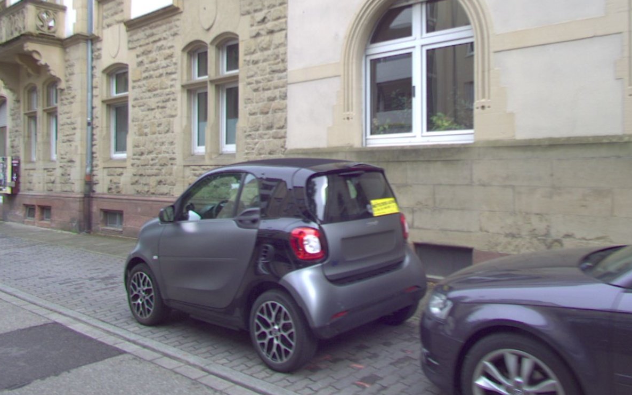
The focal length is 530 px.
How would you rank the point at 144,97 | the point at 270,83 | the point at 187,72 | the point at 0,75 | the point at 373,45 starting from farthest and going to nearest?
the point at 0,75 → the point at 144,97 → the point at 187,72 → the point at 270,83 → the point at 373,45

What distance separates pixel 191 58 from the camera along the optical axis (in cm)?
1024

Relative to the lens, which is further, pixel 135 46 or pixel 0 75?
pixel 0 75

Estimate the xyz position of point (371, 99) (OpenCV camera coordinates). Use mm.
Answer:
(792, -1363, 7518)

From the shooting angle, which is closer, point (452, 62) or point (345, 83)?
point (345, 83)

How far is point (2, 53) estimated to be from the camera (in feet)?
45.3

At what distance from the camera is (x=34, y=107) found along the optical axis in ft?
49.0

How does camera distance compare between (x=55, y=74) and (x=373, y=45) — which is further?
(x=55, y=74)

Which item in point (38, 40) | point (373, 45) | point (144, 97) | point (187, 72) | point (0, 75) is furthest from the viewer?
point (0, 75)

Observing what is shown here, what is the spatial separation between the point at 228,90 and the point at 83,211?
527cm

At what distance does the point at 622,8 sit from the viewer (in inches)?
201

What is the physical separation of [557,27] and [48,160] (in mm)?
12921

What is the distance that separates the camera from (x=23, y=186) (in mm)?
14970

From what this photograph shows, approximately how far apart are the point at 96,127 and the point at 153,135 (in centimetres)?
251

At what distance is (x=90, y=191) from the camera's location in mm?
12714

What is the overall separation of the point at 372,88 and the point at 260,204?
398 cm

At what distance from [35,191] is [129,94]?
484cm

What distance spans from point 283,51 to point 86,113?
6.60 metres

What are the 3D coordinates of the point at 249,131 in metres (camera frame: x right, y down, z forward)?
(-1.11, -1.08, 8.86)

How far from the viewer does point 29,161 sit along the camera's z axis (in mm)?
15030

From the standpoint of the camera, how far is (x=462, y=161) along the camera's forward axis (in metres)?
6.28

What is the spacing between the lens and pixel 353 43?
24.1 feet

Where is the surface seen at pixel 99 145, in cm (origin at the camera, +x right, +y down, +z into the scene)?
(-503, -120, 1247)
